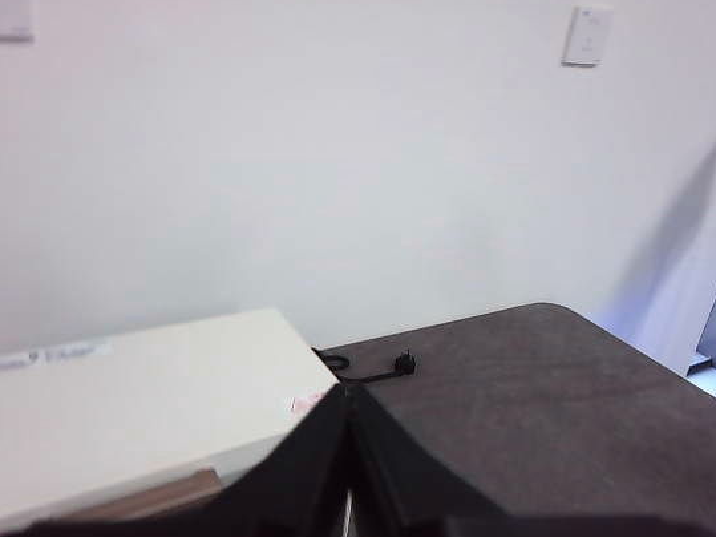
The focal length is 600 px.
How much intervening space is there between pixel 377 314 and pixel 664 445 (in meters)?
0.47

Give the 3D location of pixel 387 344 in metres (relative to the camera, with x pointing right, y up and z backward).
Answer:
(0.050, -0.132, -1.039)

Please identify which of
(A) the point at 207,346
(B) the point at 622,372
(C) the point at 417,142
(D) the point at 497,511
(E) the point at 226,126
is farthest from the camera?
(B) the point at 622,372

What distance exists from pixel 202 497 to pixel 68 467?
10.2 centimetres

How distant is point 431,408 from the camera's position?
0.89m

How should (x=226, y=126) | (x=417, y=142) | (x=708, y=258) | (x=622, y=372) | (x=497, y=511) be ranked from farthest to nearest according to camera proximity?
(x=708, y=258) → (x=622, y=372) → (x=417, y=142) → (x=226, y=126) → (x=497, y=511)

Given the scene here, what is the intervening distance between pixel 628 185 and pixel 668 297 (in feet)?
1.43

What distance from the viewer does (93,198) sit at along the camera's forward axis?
724 mm

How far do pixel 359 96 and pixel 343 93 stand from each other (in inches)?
1.02

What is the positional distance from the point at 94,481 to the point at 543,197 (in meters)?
0.92

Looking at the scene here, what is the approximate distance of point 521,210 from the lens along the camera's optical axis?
1.11m

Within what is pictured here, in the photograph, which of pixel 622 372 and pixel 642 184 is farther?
pixel 642 184

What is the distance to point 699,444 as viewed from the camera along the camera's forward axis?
34.83 inches

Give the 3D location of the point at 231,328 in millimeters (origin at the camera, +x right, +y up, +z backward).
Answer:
(-136, -65, -647)

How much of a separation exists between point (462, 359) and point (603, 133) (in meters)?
0.50

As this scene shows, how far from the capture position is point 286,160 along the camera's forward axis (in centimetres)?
83.0

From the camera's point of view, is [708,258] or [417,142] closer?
[417,142]

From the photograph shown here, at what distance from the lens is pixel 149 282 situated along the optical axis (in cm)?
80.4

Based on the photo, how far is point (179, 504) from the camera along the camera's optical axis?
44.9 centimetres

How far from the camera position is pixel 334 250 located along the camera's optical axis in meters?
0.94

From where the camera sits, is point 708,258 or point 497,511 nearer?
point 497,511

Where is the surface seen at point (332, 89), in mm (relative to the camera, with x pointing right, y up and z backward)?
(-34, 241, -819)

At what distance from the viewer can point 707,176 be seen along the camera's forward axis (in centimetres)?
137.7
